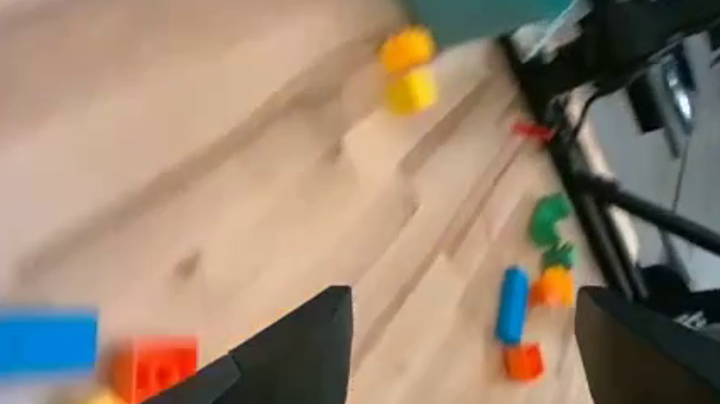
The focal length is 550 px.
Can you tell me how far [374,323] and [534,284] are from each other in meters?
0.254

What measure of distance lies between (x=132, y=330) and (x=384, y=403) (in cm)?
18.5

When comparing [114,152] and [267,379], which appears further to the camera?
[114,152]

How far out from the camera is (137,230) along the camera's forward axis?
29.2cm

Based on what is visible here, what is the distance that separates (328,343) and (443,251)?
398 millimetres

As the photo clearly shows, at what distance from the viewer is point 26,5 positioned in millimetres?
279

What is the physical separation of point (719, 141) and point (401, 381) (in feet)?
17.614

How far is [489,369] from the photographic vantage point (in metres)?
0.485

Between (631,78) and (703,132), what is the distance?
15.676 feet

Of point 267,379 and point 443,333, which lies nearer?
point 267,379

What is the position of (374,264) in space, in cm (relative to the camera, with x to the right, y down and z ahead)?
(1.2, 4.7, 41.0)

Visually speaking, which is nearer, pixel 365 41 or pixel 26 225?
pixel 26 225

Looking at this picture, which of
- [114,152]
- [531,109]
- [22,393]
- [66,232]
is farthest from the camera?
[531,109]

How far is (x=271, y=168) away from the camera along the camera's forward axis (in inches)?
14.23

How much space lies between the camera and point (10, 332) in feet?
0.758

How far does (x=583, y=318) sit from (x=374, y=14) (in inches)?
16.70

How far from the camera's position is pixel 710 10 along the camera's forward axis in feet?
1.685

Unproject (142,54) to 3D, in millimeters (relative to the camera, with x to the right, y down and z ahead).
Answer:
(-118, -81, 316)

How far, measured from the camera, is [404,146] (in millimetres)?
469

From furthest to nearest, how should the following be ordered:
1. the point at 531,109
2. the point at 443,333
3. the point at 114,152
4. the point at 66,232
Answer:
the point at 531,109 > the point at 443,333 > the point at 114,152 > the point at 66,232

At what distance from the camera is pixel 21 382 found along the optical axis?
0.241 metres

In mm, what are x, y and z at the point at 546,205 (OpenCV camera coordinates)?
(217, 4, 614)

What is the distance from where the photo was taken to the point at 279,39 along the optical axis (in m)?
0.392
